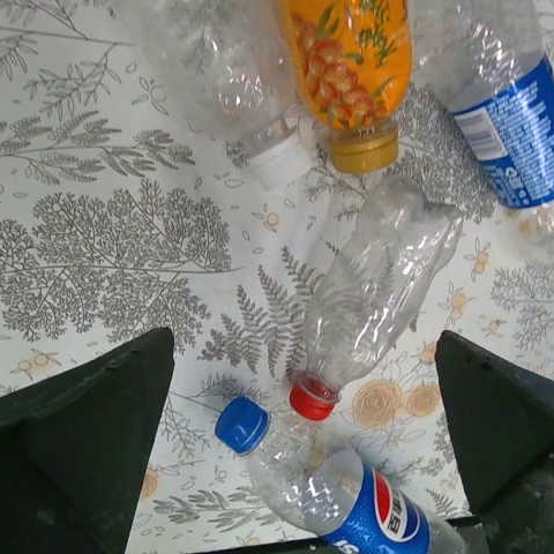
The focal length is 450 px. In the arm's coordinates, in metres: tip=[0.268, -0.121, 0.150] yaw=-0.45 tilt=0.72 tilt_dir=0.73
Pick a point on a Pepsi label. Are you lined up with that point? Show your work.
Pepsi label: at (387, 524)
Going straight down, the gripper lands at: (232, 265)
Error right in the picture: about 0.090 m
Error up in the picture: about -0.169 m
Picture right, in the arm's axes = (cos(yaw), sin(yaw)) = (cos(-0.45), sin(-0.45)) = (0.900, -0.435)
Picture up, in the arm's axes = (-sin(yaw), cos(yaw)) = (0.435, 0.900)
Move = error right * picture right + error up * picture up = 0.090 * (0.900, -0.435) + (-0.169) * (0.435, 0.900) = (0.007, -0.191) m
Goal = tip + move = (0.268, -0.121) + (0.007, -0.191) = (0.275, -0.312) m
Length of the move = sqrt(0.007^2 + (-0.191)^2) = 0.191 m
Lined up (within 0.02 m)? 0.191 >= 0.02, so no
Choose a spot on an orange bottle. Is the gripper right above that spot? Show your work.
Orange bottle: at (350, 45)
Going straight down, the gripper lands at: (232, 265)
Error right in the picture: about 0.046 m
Error up in the picture: about 0.114 m
Picture right, in the arm's axes = (cos(yaw), sin(yaw)) = (cos(-0.45), sin(-0.45)) = (0.900, -0.435)
Picture up, in the arm's axes = (-sin(yaw), cos(yaw)) = (0.435, 0.900)
Move = error right * picture right + error up * picture up = 0.046 * (0.900, -0.435) + 0.114 * (0.435, 0.900) = (0.091, 0.083) m
Goal = tip + move = (0.268, -0.121) + (0.091, 0.083) = (0.359, -0.038) m
Length of the move = sqrt(0.091^2 + 0.083^2) = 0.123 m
Lined up (within 0.02 m)? 0.123 >= 0.02, so no
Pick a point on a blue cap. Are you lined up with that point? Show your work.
Blue cap: at (242, 421)
Going straight down, the gripper lands at: (232, 265)
Error right in the picture: about -0.001 m
Error up in the picture: about -0.088 m
Picture right, in the arm's axes = (cos(yaw), sin(yaw)) = (cos(-0.45), sin(-0.45)) = (0.900, -0.435)
Picture up, in the arm's axes = (-sin(yaw), cos(yaw)) = (0.435, 0.900)
Move = error right * picture right + error up * picture up = -0.001 * (0.900, -0.435) + (-0.088) * (0.435, 0.900) = (-0.039, -0.079) m
Goal = tip + move = (0.268, -0.121) + (-0.039, -0.079) = (0.229, -0.200) m
Length of the move = sqrt((-0.039)^2 + (-0.079)^2) = 0.088 m
Lined up (within 0.02 m)? 0.088 >= 0.02, so no
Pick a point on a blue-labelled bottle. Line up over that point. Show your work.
Blue-labelled bottle: at (481, 60)
Going straight down, the gripper lands at: (232, 265)
Error right in the picture: about 0.139 m
Error up in the picture: about 0.122 m
Picture right, in the arm's axes = (cos(yaw), sin(yaw)) = (cos(-0.45), sin(-0.45)) = (0.900, -0.435)
Picture up, in the arm's axes = (-sin(yaw), cos(yaw)) = (0.435, 0.900)
Move = error right * picture right + error up * picture up = 0.139 * (0.900, -0.435) + 0.122 * (0.435, 0.900) = (0.178, 0.049) m
Goal = tip + move = (0.268, -0.121) + (0.178, 0.049) = (0.446, -0.072) m
Length of the move = sqrt(0.178^2 + 0.049^2) = 0.185 m
Lined up to begin with (within 0.02 m)? 0.185 >= 0.02, so no
